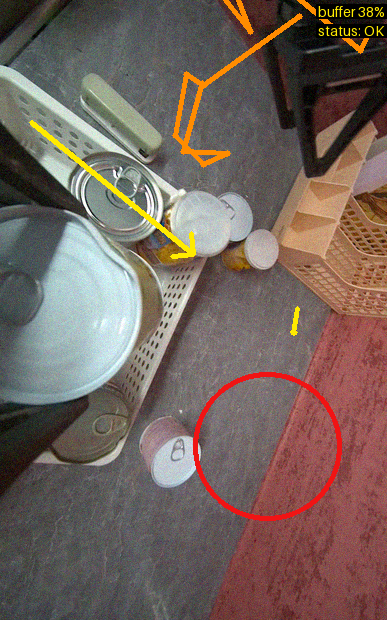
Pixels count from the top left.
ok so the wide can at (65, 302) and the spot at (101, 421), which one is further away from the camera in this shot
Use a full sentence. In terms of distance to the camera, between the wide can at (65, 302) and the spot at (101, 421) the larger belongs to the spot at (101, 421).
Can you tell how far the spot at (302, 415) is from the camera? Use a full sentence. The distance between the lens and the spot at (302, 415) is 54.5 centimetres.
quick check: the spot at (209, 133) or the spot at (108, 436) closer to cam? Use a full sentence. Of the spot at (209, 133) and the spot at (108, 436), the shallower in depth is the spot at (108, 436).
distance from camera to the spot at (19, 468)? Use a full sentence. Seen from the camera, the spot at (19, 468) lies at a depth of 6.1 centimetres.
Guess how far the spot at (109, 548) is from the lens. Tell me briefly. The spot at (109, 548) is at a depth of 34.7 centimetres.
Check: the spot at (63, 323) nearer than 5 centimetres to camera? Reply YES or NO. NO.
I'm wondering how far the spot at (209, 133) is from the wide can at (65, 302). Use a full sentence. A straight line from the wide can at (65, 302) to the spot at (209, 133) would be 43.7 centimetres long.
